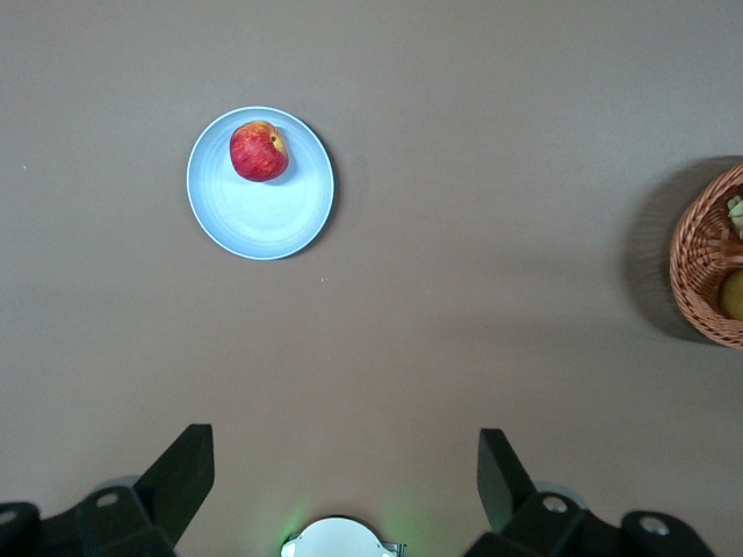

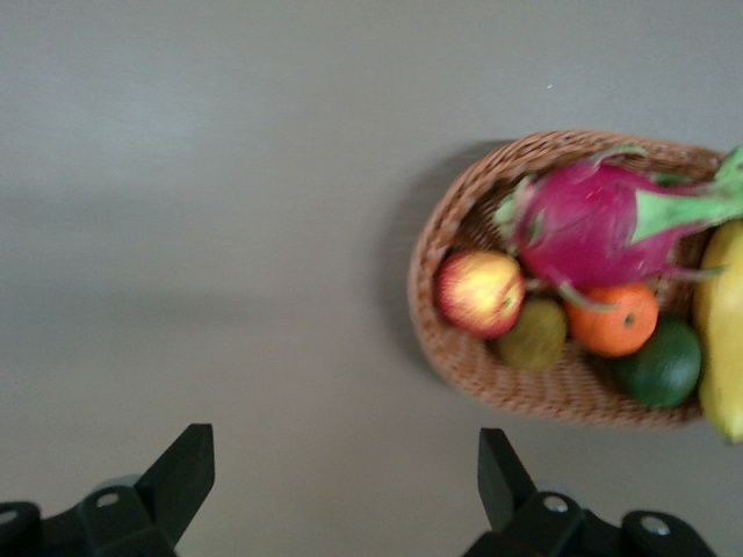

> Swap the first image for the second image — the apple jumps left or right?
Right
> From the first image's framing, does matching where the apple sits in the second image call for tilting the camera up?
Yes
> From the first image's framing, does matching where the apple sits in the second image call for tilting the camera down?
No
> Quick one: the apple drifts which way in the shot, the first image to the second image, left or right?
Right
